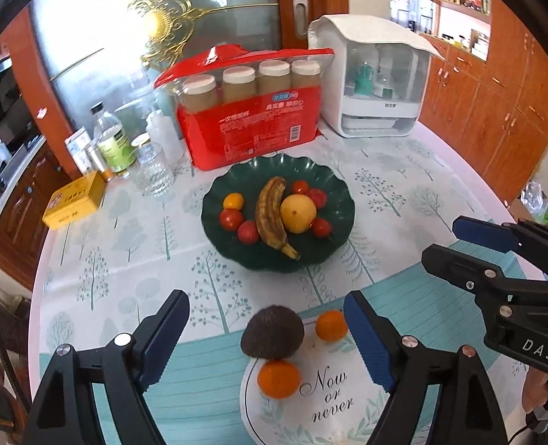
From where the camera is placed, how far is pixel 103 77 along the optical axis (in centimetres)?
36.1

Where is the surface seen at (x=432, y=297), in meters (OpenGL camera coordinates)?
(0.238, -0.108, -0.269)

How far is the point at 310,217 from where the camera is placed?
31.8 cm

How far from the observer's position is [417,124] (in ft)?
1.902

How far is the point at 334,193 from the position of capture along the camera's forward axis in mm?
377

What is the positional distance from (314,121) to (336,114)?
58 millimetres

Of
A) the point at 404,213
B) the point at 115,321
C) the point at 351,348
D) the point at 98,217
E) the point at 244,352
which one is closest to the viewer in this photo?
the point at 244,352

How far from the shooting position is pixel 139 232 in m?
0.365

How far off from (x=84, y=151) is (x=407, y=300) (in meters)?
0.725

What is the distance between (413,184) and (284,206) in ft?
0.962

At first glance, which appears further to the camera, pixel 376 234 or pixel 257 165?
pixel 257 165

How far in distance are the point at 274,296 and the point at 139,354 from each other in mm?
240

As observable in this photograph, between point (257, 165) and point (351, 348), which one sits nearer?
point (351, 348)

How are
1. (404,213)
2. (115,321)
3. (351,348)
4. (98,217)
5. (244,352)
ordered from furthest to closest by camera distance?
(98,217) → (404,213) → (115,321) → (351,348) → (244,352)

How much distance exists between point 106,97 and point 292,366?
2.218 ft

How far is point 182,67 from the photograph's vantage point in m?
0.287

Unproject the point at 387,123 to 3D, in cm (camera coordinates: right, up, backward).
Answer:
(28.8, 25.1, -49.5)

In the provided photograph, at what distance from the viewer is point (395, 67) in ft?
1.241

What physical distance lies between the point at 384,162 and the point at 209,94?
1.238 ft

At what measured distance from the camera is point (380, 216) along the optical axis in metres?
0.364

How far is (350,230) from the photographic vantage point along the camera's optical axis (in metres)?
0.318

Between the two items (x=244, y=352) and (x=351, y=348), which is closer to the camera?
(x=244, y=352)

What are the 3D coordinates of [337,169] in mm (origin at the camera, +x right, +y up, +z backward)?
(128, 106, -440)
